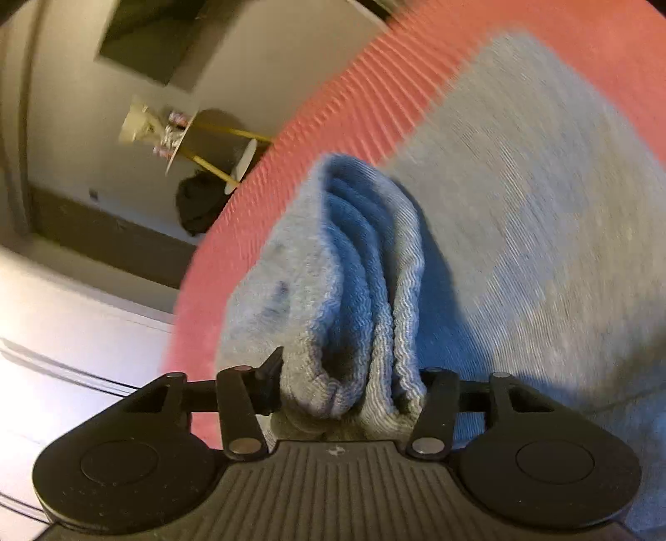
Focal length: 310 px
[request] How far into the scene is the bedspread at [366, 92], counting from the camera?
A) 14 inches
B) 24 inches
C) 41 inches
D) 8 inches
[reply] A) 14 inches
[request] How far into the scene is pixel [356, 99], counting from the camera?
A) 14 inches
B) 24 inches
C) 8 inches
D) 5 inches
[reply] A) 14 inches
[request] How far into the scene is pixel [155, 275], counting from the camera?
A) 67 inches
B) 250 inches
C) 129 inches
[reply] C) 129 inches
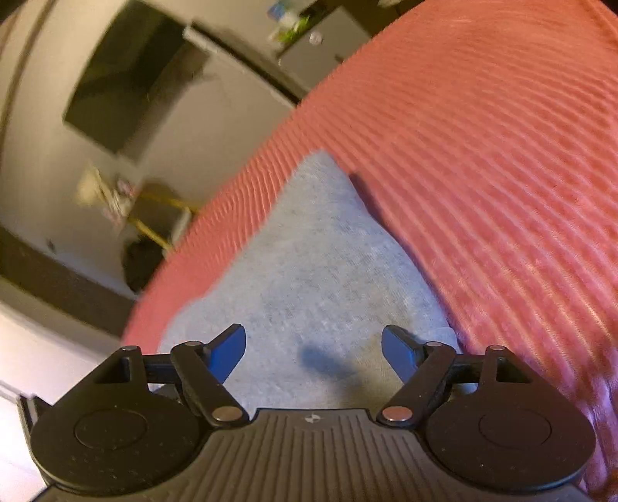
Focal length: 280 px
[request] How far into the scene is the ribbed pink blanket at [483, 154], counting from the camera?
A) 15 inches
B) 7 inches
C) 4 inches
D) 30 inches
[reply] B) 7 inches
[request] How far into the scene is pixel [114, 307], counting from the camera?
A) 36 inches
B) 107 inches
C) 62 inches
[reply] B) 107 inches
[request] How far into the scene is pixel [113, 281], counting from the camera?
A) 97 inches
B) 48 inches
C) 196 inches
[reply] A) 97 inches
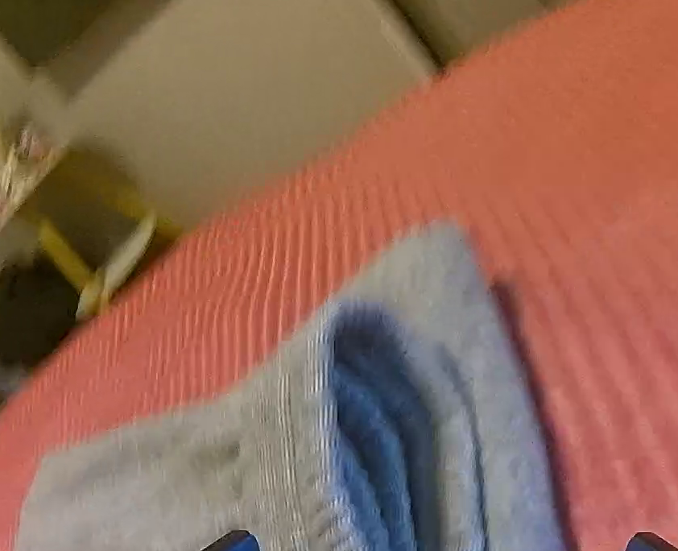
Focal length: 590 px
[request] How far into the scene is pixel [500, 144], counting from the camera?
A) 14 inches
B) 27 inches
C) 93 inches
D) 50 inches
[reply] A) 14 inches
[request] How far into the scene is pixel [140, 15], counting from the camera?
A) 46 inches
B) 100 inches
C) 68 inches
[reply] C) 68 inches
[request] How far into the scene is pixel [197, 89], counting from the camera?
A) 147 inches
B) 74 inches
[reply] B) 74 inches
